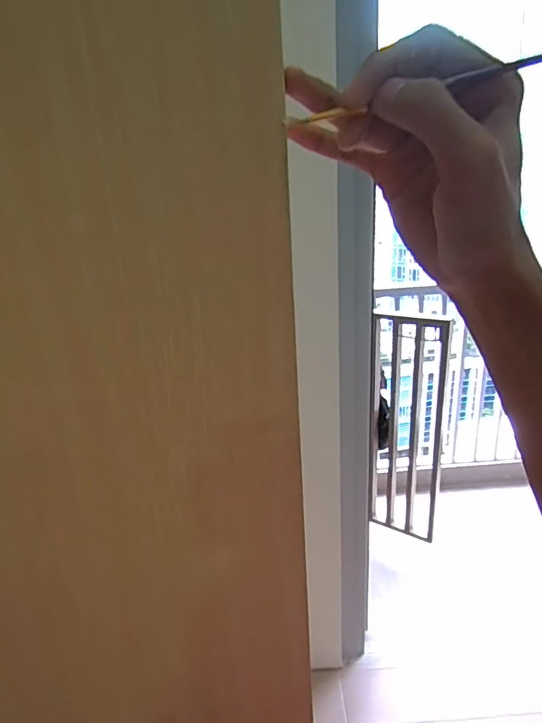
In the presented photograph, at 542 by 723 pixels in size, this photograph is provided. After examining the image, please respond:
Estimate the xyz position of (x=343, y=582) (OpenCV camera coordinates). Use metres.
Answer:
(0.226, 0.698, 1.452)

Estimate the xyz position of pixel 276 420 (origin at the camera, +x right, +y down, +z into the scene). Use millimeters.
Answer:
(3, 35, 282)

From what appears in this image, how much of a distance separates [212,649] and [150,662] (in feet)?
0.153

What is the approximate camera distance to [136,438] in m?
0.282

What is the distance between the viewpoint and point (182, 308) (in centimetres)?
25.9

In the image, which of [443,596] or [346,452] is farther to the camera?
[443,596]

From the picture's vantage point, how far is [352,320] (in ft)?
4.099

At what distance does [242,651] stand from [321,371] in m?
0.919

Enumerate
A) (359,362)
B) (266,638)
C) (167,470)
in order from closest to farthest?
1. (167,470)
2. (266,638)
3. (359,362)

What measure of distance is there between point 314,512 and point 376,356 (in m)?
0.814

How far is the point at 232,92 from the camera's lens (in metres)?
0.228

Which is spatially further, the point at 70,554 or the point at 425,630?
the point at 425,630

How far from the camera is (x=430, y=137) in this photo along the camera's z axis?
20.6 centimetres

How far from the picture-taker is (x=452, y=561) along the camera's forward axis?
6.103ft

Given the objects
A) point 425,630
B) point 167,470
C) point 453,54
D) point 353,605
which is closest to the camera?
point 453,54

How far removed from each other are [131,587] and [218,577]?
6.0 cm

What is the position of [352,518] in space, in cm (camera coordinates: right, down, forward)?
(24.5, 47.6, 140.6)

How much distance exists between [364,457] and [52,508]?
118.0 cm

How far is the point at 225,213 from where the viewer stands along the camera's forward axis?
24.4 cm

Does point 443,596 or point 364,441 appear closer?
point 364,441

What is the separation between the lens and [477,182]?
0.209 metres

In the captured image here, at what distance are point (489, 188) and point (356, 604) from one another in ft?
5.251

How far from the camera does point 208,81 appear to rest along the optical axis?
0.745 feet
